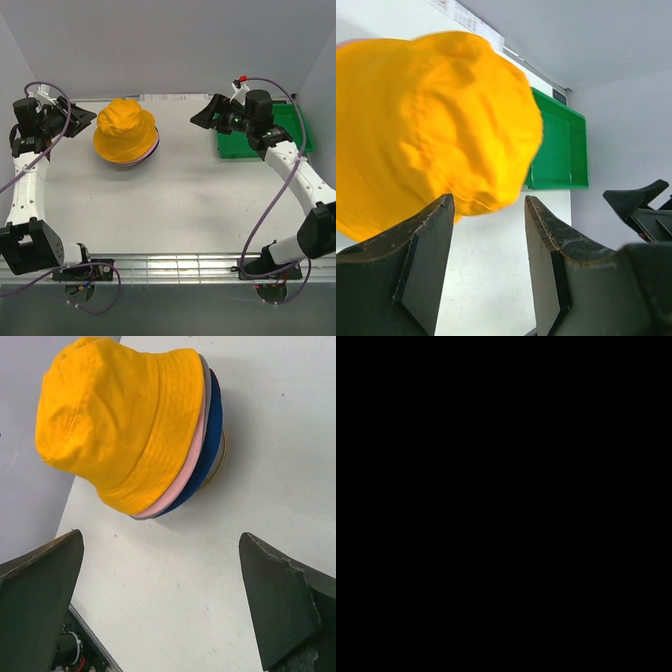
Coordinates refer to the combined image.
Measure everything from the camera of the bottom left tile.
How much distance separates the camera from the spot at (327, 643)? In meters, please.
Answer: approximately 0.065 meters
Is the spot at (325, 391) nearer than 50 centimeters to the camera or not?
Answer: yes
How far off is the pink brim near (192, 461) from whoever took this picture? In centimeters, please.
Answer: approximately 33.8 centimeters
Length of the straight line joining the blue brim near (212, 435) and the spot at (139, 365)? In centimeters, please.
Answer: approximately 11.3 centimeters
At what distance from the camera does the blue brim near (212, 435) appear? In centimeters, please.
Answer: approximately 34.9 centimeters
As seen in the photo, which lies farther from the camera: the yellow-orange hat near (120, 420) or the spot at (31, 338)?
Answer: the spot at (31, 338)
